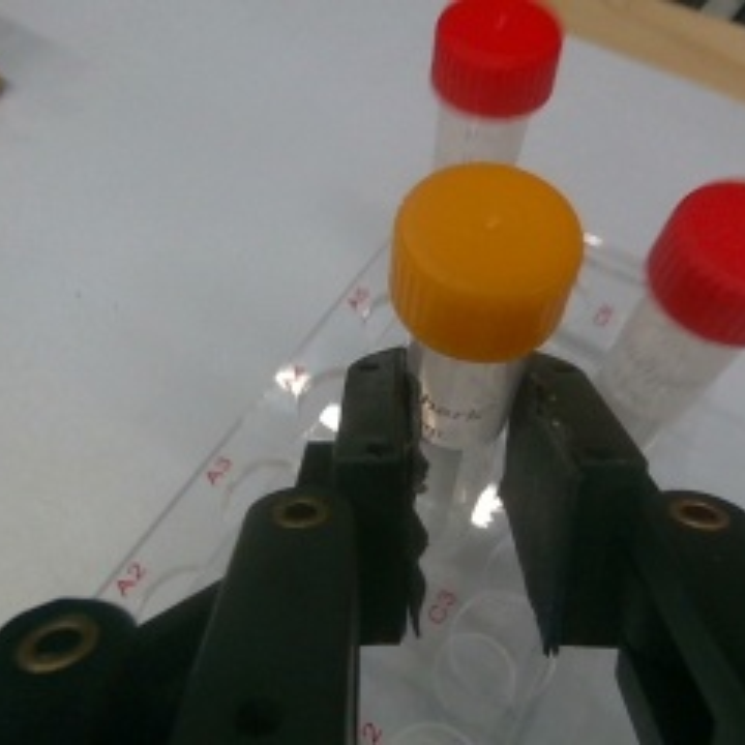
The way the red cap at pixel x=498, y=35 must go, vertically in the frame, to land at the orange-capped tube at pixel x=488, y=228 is down.
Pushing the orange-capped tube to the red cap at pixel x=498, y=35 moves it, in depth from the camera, farther
